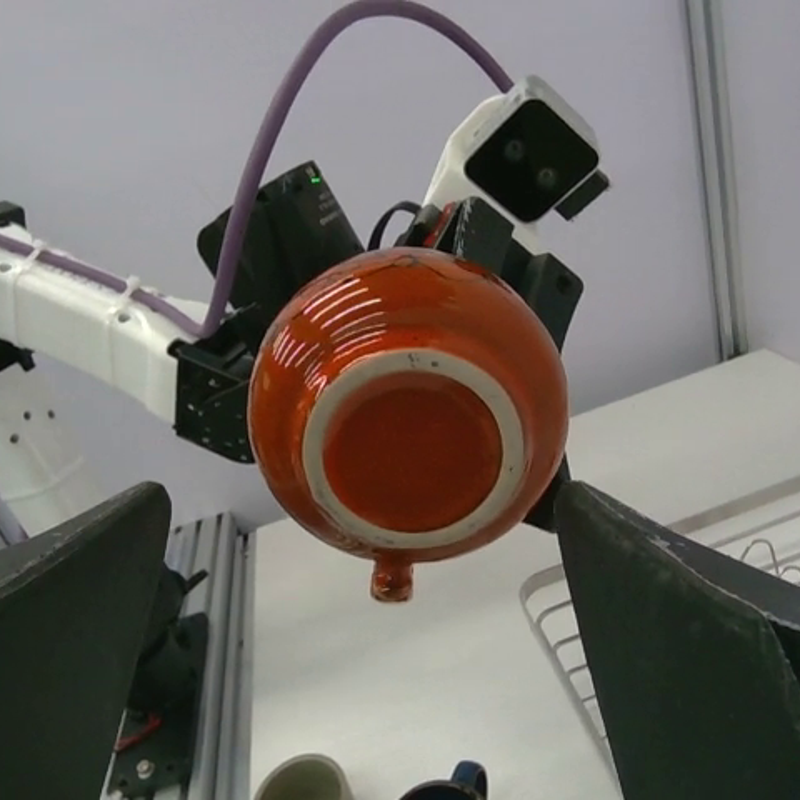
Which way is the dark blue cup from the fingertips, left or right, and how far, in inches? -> Lining my fingers up with the dark blue cup takes a sideways move of 2.4 inches right.
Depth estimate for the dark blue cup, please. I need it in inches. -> The depth of the dark blue cup is 15.2 inches.
